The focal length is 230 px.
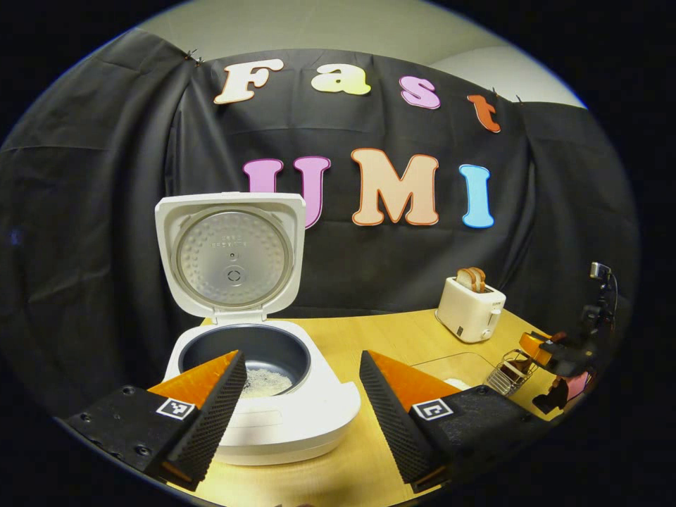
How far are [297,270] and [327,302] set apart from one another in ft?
1.491

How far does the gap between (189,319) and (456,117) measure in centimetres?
138.6

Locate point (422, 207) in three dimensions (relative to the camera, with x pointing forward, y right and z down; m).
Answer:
(0.735, 0.300, -0.181)

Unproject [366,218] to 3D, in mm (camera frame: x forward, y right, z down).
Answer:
(732, 96, -130)

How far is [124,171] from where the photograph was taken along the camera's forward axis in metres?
0.373

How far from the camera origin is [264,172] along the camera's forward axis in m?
0.683

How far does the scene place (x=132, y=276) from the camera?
0.444m

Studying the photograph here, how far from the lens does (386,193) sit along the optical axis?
2.337 feet

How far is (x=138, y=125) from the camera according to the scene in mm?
368

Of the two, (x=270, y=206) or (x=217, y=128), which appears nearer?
(x=270, y=206)

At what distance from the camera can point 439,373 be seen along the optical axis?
408 millimetres

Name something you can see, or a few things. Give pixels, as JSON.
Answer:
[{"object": "cooker", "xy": [277, 415]}]

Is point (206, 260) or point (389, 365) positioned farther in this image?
point (206, 260)

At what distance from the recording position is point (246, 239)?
1.031 feet

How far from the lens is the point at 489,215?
0.748 metres

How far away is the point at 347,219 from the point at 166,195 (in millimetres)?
635

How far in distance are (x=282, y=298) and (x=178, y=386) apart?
304mm

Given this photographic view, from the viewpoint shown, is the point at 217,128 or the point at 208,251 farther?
the point at 217,128
